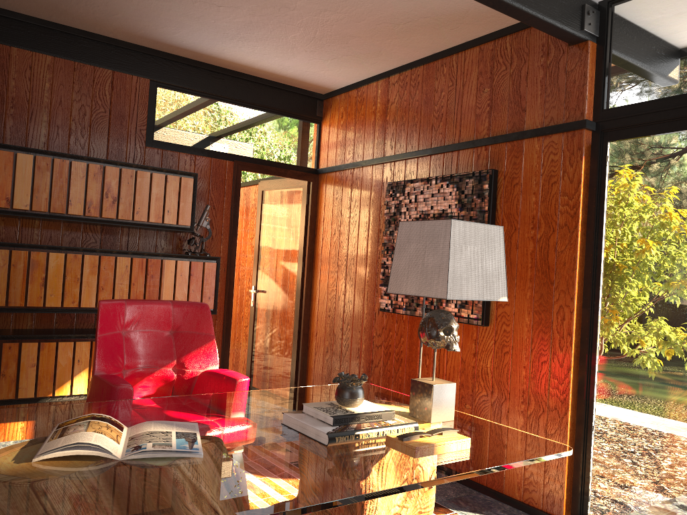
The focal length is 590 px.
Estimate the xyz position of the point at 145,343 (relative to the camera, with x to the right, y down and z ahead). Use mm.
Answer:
(-993, 433, 2990)

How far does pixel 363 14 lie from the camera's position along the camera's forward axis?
10.7 ft

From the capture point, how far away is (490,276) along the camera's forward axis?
7.00 feet

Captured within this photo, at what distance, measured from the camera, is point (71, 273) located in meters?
3.47

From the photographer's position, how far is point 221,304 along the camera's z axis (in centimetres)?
436

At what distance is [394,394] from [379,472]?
1.04 m

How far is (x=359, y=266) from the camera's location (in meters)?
4.30

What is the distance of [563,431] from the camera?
9.47 feet

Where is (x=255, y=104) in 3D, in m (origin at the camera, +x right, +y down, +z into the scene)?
(-0.67, -1.15, 4.49)

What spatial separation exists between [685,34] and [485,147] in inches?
43.6

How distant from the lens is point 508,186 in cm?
326

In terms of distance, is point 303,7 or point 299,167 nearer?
point 303,7

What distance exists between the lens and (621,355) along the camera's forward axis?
109 inches

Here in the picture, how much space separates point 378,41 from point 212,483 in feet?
9.65

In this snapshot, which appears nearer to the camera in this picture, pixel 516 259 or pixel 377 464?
pixel 377 464

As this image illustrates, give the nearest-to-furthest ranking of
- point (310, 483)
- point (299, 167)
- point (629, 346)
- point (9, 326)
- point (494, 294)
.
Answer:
1. point (310, 483)
2. point (494, 294)
3. point (629, 346)
4. point (9, 326)
5. point (299, 167)

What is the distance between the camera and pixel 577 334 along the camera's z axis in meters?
2.90

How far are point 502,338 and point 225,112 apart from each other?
8.42 ft

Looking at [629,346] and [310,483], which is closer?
[310,483]

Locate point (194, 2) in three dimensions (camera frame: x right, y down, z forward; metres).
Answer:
(-0.82, -1.39, 3.25)

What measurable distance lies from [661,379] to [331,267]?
2532mm

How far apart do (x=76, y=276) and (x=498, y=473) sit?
104 inches

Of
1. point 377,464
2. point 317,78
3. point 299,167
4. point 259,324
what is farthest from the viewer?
point 259,324
